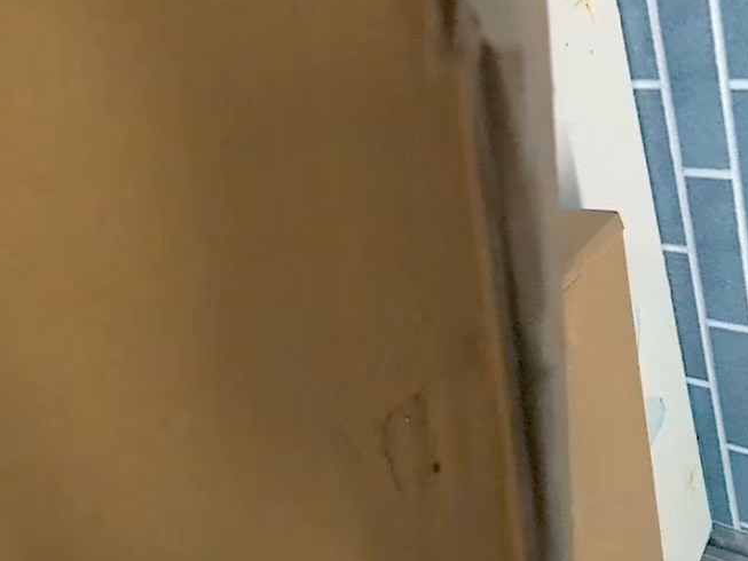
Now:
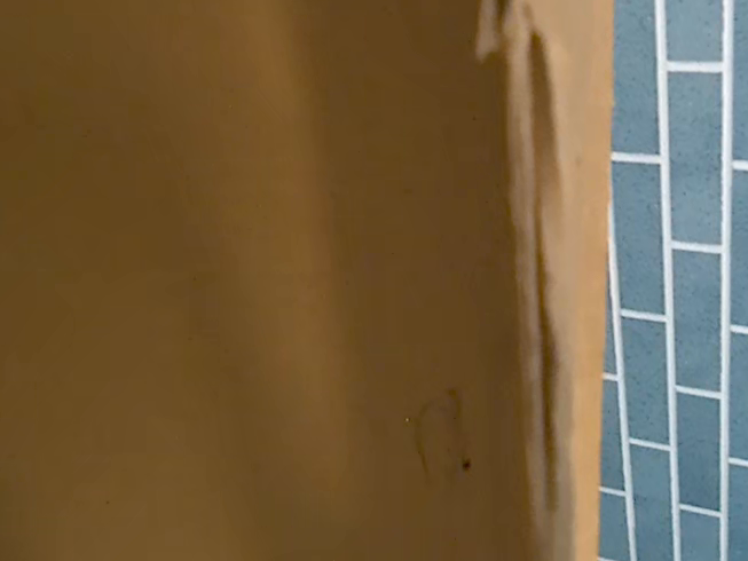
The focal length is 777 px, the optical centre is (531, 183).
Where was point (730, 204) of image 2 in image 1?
out of view
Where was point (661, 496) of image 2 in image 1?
out of view
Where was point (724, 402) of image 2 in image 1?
out of view
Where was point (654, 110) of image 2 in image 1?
out of view
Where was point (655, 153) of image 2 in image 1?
out of view
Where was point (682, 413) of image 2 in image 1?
out of view
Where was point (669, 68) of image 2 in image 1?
out of view
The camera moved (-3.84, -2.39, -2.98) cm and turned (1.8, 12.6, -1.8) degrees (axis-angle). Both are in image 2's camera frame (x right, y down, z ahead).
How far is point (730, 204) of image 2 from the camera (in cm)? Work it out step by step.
Match in image 1: out of view, so can't triangulate
Depth by eye ≈ 52.3 cm
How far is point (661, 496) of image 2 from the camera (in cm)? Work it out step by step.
Match in image 1: out of view, so can't triangulate
Depth by eye ≈ 67.6 cm
